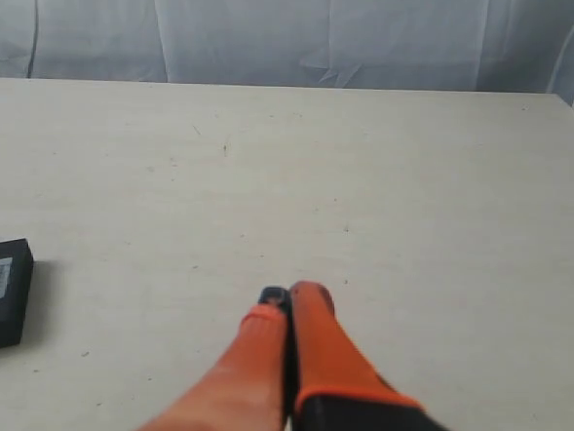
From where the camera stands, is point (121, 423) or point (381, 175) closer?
point (121, 423)

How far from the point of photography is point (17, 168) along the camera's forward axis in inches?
19.31

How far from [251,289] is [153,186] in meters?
0.17

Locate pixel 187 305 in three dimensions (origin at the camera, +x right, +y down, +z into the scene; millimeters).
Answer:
(-72, 65, 352)

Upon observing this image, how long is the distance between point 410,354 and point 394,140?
288 millimetres

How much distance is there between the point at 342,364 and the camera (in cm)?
8.1

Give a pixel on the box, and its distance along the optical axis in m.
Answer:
(5, 291), 0.329 m

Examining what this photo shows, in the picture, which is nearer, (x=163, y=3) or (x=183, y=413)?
(x=183, y=413)

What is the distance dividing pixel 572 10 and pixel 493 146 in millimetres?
270

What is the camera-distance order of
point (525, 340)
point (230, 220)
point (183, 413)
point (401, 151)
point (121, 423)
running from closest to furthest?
1. point (183, 413)
2. point (121, 423)
3. point (525, 340)
4. point (230, 220)
5. point (401, 151)

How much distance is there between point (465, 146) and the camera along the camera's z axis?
536 millimetres

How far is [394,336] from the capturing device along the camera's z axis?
33.2 cm

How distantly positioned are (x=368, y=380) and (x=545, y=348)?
303mm

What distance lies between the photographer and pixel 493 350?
0.32 metres

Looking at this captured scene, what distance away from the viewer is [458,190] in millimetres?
468

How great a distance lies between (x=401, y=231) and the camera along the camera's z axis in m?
0.42

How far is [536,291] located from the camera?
366 millimetres

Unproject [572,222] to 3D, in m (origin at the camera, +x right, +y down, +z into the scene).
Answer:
(0.255, 0.006, 0.431)
